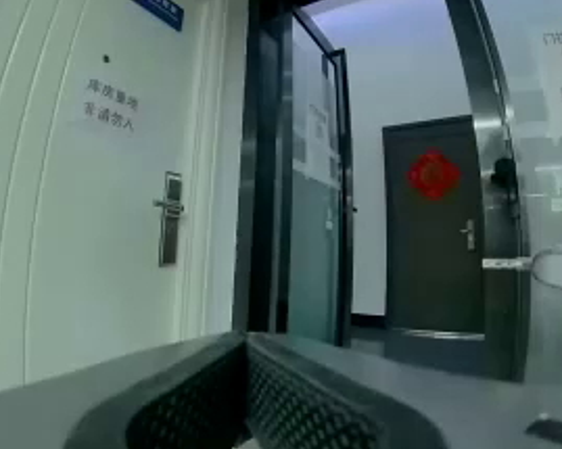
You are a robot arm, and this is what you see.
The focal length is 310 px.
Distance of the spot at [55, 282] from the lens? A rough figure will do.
The distance between the camera and the spot at [55, 282] comes out to 72 cm.
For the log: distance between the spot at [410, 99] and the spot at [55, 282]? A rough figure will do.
The segment joining the spot at [410, 99] and the spot at [55, 282] has a length of 391 cm.
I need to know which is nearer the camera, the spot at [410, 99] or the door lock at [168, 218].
The spot at [410, 99] and the door lock at [168, 218] differ in depth, and the closer of them is the door lock at [168, 218].
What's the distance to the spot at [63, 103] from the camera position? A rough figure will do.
The distance between the lens and the spot at [63, 103] is 71 cm.
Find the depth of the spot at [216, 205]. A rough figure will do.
In this image, the depth of the spot at [216, 205] is roughly 126 cm.
